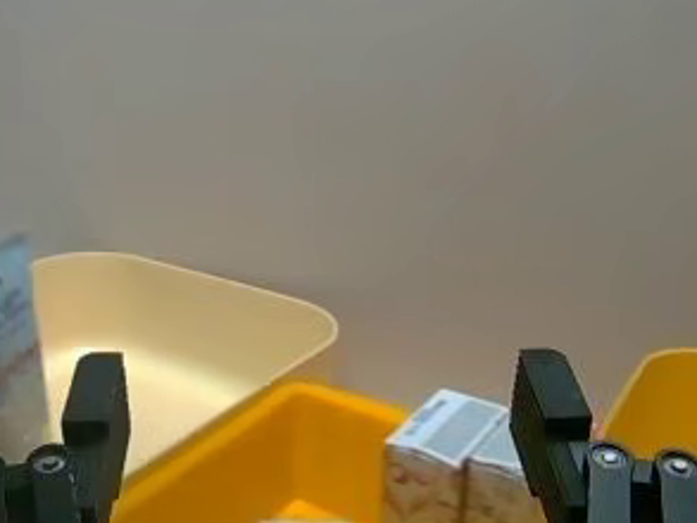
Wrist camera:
<question>Tell me the distance from the viewpoint to point (593, 224). A rough figure will do.</question>
<answer>534 mm</answer>
<question>Guess how far point (531, 193) is from the lens. A rough figure will do.</question>
<answer>544 mm</answer>
<question>I'd like the distance from the camera to point (636, 357). A rough figure will do.</question>
<answer>545 mm</answer>
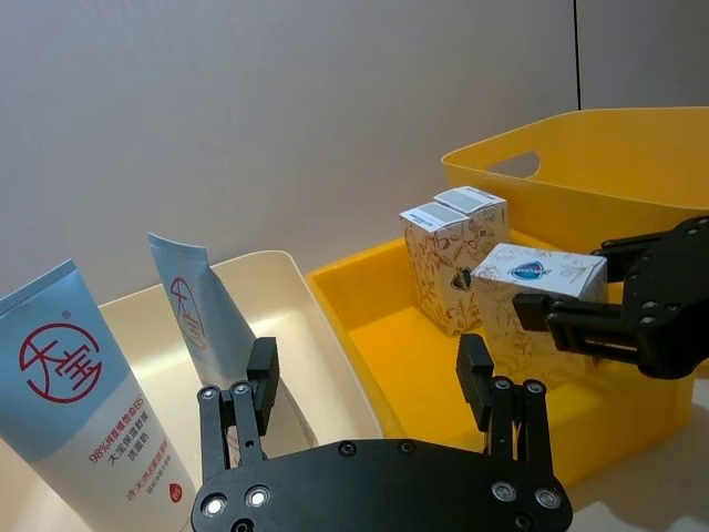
<question>Tell me the distance from the viewpoint to point (481, 234). A rough figure will do.</question>
<answer>348 mm</answer>
<question>Guess how far point (554, 55) is from the lens. A rough figure will do.</question>
<answer>529 mm</answer>
<question>I'd like the distance from the camera to point (527, 398). A rough figure will do.</question>
<answer>149 mm</answer>
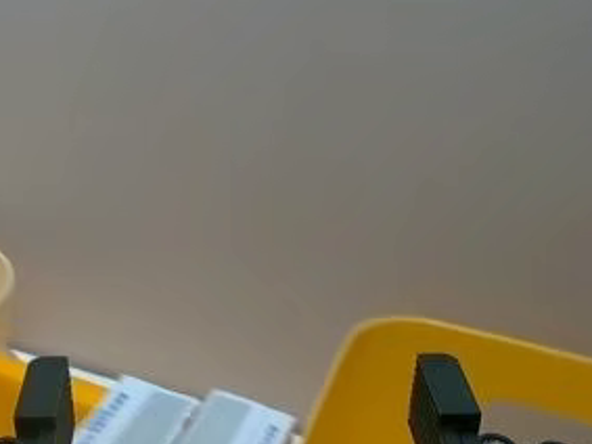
<question>Tell me the distance from the viewpoint to point (335, 306). A rough figure will do.</question>
<answer>444 mm</answer>
<question>Guess how far point (153, 95) is from the lens. A rough figure will do.</question>
<answer>423 mm</answer>
<question>I'd like the distance from the camera to point (457, 32). A rough figure will do.</question>
<answer>374 mm</answer>
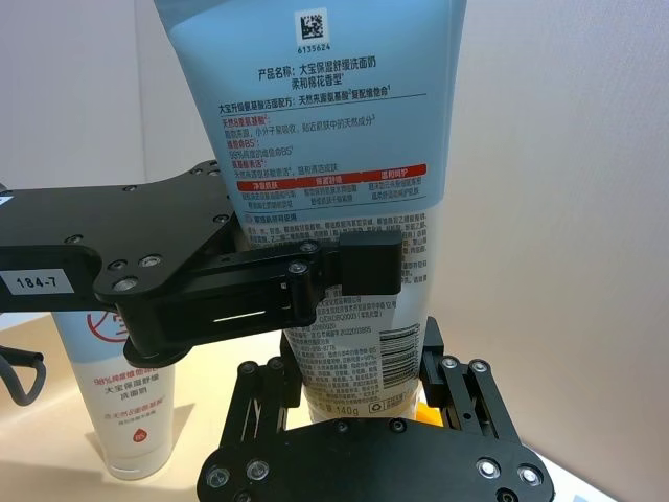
<question>Tell me the distance from the viewpoint to point (535, 52). A rough figure will do.</question>
<answer>295 mm</answer>
<question>Guess how far point (485, 220) is from the lens. A rough figure will do.</question>
<answer>353 mm</answer>
<question>I'd like the distance from the camera to point (413, 84). A rough figure will do.</question>
<answer>79 mm</answer>
